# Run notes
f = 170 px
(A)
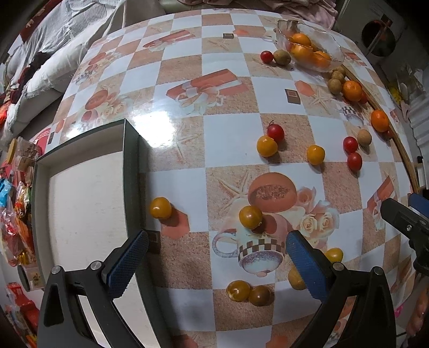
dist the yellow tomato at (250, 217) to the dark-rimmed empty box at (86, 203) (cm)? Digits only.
19.7
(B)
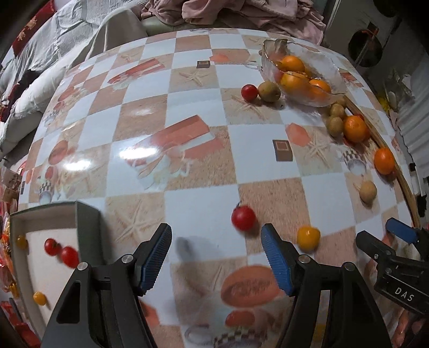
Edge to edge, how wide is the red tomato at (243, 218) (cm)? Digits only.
1.9
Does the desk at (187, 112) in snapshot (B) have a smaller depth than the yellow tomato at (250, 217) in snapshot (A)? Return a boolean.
False
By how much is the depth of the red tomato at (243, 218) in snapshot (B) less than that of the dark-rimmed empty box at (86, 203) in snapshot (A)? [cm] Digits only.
3.8
